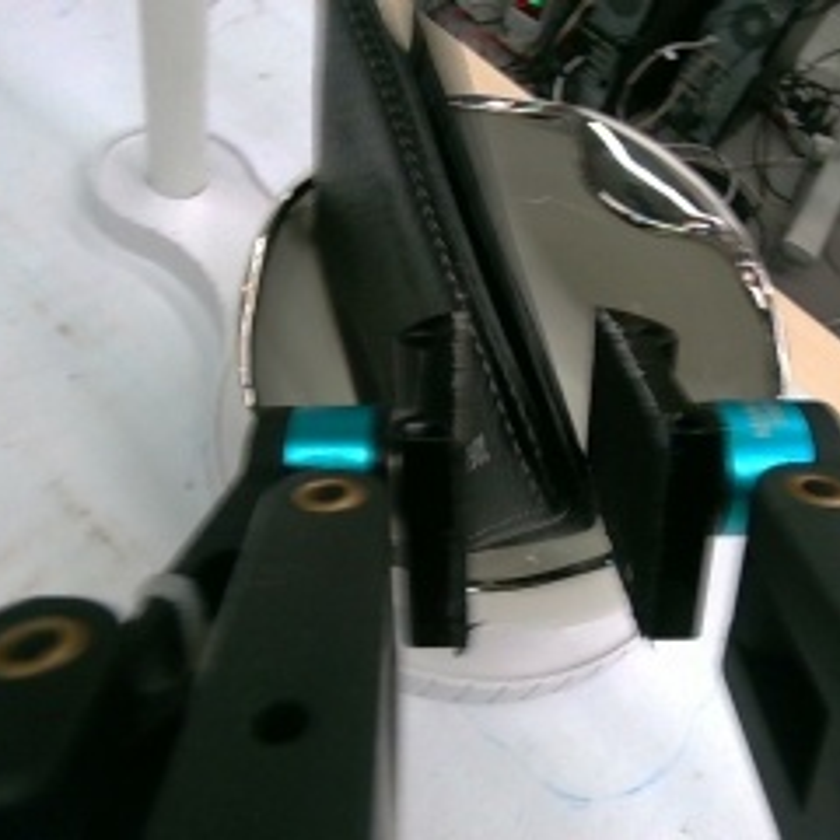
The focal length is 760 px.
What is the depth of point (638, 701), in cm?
23.1
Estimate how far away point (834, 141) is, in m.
1.745
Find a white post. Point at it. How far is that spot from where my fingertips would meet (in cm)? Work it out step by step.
Where the fingertips would meet: at (528, 463), depth ≈ 11.2 cm
White post: at (173, 166), depth ≈ 26.4 cm
Forward = object depth - fingertip depth = 26.4 - 11.2 = 15.2 cm
Right of the fingertips ≈ -11.1 cm
Down from the fingertips ≈ -9.5 cm
Total distance = sqrt(forward^2 + right^2 + down^2) = sqrt(15.2^2 + (-11.1)^2 + (-9.5)^2) = 21.1 cm
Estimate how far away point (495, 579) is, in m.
0.156
